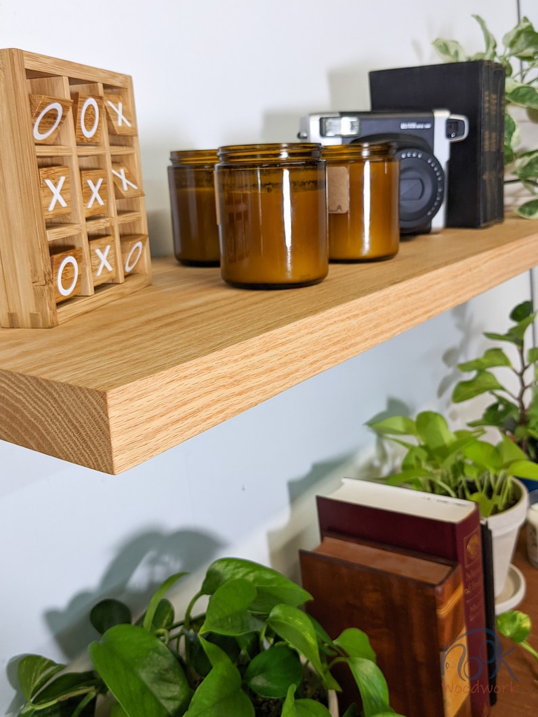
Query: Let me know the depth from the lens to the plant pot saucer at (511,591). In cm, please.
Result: Roughly 121.1 cm.
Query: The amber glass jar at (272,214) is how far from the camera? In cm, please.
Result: Roughly 77.9 cm.
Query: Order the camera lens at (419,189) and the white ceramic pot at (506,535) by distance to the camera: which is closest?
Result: The camera lens, I think.
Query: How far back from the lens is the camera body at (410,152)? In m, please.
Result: Close to 0.968 m.
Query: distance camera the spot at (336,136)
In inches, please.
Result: Depth: 38.4 in.
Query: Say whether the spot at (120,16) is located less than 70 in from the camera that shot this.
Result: yep
